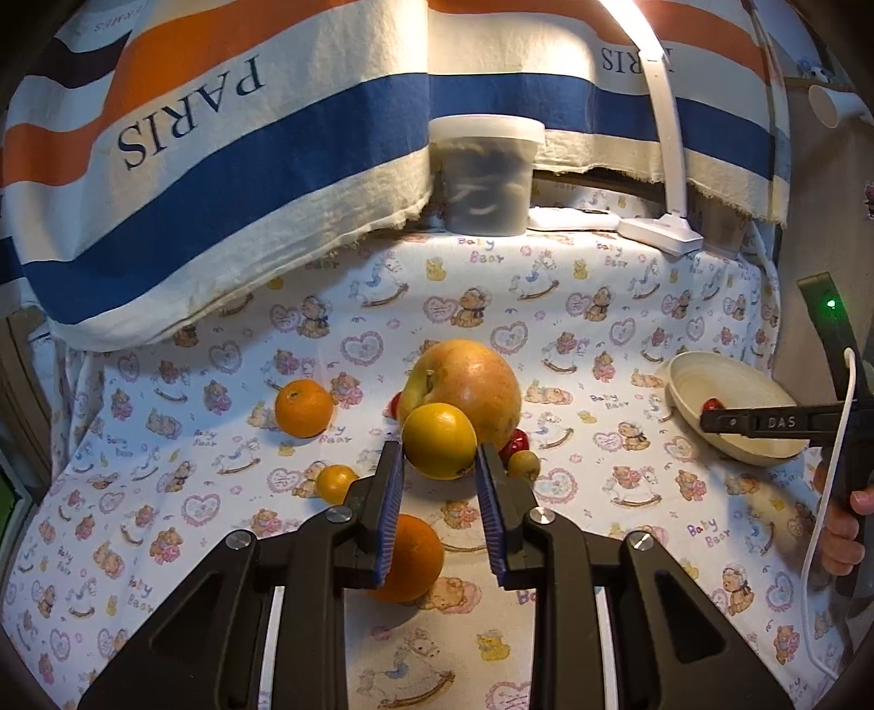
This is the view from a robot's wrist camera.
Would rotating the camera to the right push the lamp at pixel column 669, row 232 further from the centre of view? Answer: no
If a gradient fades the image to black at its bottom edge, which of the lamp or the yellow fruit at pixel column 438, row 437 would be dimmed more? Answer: the yellow fruit
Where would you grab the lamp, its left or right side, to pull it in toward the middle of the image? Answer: left
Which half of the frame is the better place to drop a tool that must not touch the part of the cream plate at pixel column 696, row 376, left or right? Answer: left
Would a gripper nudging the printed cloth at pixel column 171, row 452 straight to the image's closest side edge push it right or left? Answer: left
